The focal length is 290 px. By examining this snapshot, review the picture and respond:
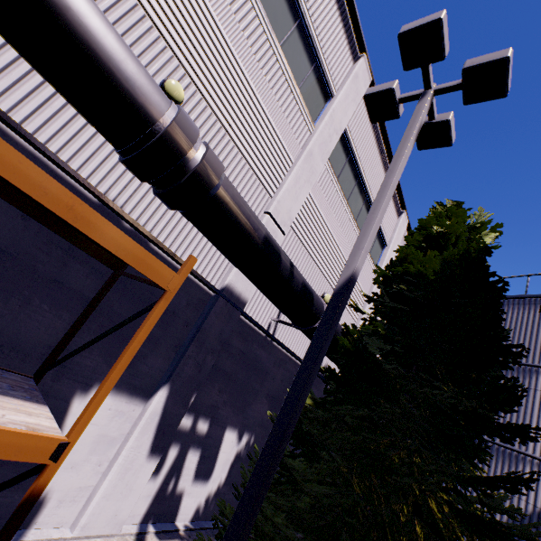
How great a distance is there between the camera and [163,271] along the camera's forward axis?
12.4 ft

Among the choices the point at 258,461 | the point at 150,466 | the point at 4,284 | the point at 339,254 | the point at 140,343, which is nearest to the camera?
the point at 258,461

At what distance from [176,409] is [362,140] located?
11.1m

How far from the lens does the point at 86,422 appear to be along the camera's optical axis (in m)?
3.32

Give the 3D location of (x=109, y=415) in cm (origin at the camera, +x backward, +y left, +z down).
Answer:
(-545, 304, 273)

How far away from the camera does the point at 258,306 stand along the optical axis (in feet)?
26.8

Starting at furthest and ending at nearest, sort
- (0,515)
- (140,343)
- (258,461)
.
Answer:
(0,515) → (140,343) → (258,461)

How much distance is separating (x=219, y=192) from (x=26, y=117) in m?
2.80

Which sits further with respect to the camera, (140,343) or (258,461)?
(140,343)

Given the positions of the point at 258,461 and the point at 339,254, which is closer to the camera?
the point at 258,461

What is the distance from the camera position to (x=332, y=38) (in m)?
8.99

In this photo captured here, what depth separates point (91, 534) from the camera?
530cm

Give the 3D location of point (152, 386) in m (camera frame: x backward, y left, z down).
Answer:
(-6.03, 2.47, 2.41)

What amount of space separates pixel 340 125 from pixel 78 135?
7.87 meters

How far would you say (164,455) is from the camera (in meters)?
6.51

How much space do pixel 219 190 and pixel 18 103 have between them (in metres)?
2.90

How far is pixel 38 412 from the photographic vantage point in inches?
137

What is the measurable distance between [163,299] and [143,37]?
15.1ft

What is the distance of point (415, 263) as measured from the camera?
19.8ft

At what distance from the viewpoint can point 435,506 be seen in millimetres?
4180

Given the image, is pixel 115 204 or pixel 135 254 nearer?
pixel 135 254

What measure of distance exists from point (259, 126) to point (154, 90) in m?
3.92

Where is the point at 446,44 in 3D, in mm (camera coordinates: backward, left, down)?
(-4900, -2981, -3825)
